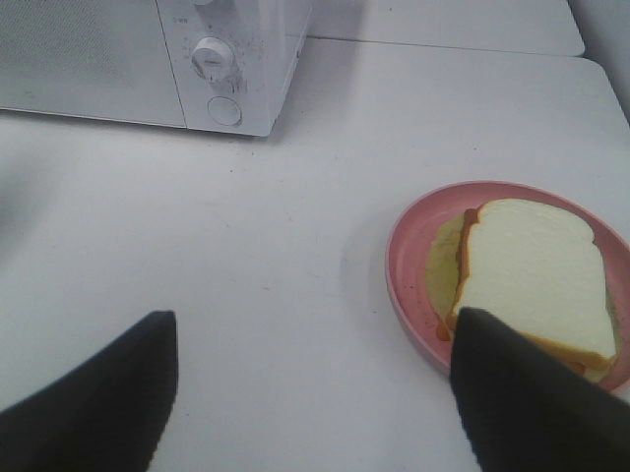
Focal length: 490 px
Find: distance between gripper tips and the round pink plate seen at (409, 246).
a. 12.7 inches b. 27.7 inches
a
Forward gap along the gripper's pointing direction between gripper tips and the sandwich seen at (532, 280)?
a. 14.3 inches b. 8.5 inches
b
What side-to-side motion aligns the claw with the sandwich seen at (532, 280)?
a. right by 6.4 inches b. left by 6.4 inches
a
